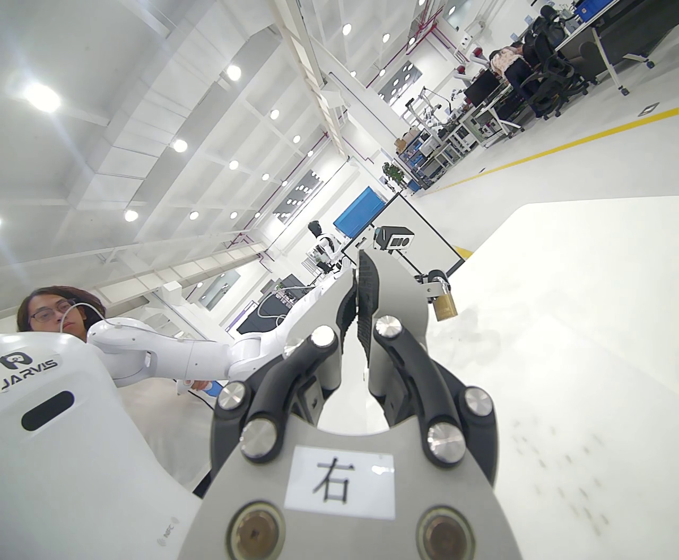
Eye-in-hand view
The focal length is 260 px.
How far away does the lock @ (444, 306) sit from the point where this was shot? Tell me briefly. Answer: The lock @ (444, 306) sits about 0.36 meters away.
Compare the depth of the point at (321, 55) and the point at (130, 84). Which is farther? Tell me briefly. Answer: My answer is the point at (321, 55).
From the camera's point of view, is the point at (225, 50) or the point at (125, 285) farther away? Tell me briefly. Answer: That would be the point at (125, 285).
